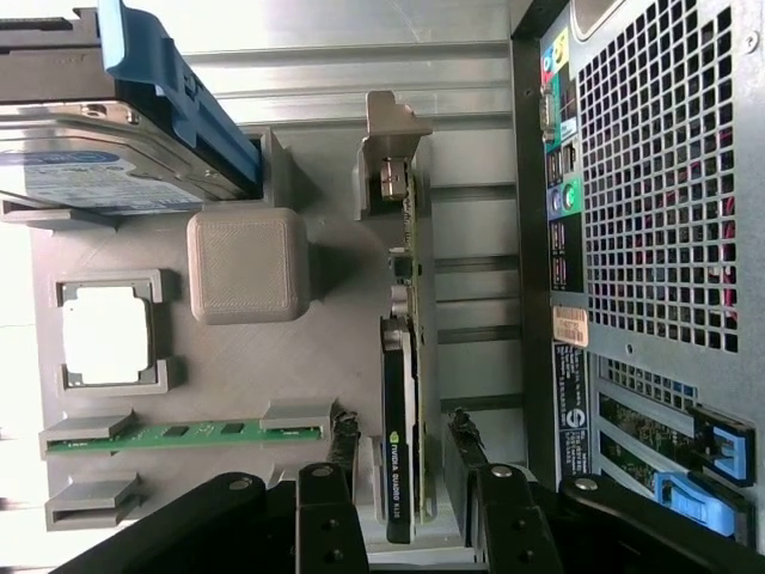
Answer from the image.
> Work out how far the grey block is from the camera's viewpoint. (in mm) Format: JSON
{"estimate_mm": 118}
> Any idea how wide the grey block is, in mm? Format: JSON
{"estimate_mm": 30}
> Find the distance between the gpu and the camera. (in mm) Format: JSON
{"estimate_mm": 187}
